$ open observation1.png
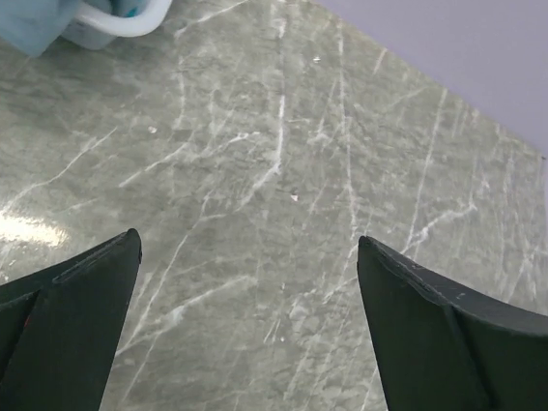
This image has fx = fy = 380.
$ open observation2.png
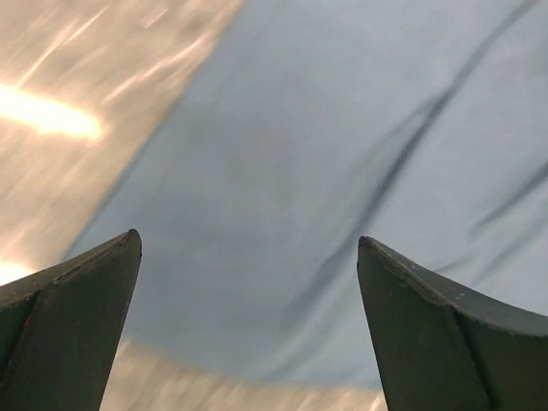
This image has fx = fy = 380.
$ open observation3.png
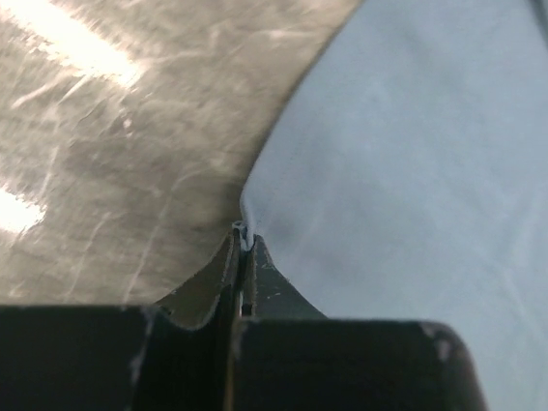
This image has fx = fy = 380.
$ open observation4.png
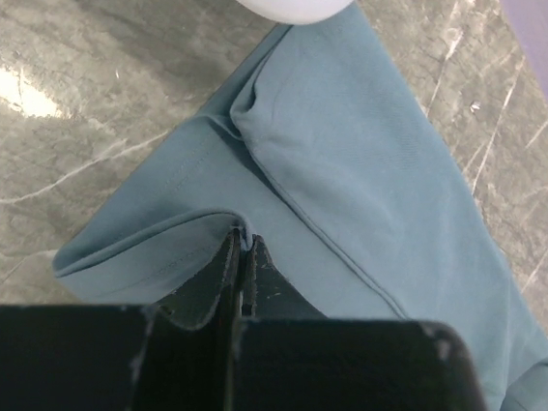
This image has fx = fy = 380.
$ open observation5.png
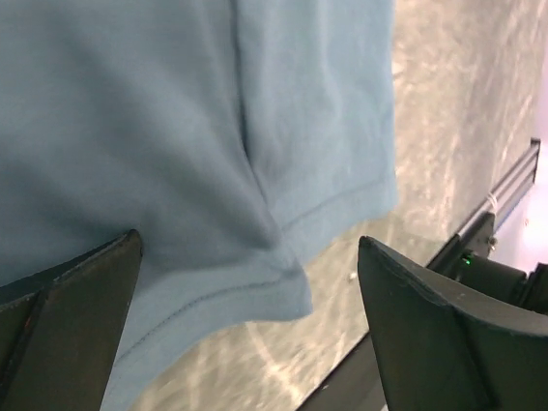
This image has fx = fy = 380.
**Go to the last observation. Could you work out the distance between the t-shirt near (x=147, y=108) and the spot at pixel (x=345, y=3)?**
5 inches

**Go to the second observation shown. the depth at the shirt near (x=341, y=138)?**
13 inches

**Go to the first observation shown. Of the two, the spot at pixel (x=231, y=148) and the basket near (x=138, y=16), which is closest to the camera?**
The basket near (x=138, y=16)

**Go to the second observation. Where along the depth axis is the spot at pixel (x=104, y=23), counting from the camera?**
10 inches

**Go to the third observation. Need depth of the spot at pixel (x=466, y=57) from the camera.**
9 inches

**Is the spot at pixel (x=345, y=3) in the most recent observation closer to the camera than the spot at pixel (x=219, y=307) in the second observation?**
Yes

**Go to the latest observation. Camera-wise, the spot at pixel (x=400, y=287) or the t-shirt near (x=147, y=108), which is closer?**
The spot at pixel (x=400, y=287)

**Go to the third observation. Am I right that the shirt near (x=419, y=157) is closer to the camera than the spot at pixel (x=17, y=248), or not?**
No

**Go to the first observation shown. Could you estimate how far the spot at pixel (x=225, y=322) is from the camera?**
15 inches

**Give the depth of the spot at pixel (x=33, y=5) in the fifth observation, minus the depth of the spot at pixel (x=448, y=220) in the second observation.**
-12 inches

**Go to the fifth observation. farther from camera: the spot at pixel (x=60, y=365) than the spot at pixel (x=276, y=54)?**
No

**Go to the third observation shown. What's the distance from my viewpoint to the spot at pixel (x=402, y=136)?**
8 inches

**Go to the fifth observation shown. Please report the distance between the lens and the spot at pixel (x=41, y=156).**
5 inches

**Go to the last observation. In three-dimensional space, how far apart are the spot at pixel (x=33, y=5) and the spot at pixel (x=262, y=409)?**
10 inches

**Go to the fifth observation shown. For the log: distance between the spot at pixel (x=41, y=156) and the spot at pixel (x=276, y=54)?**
4 inches

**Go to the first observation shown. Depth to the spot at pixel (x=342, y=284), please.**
18 inches

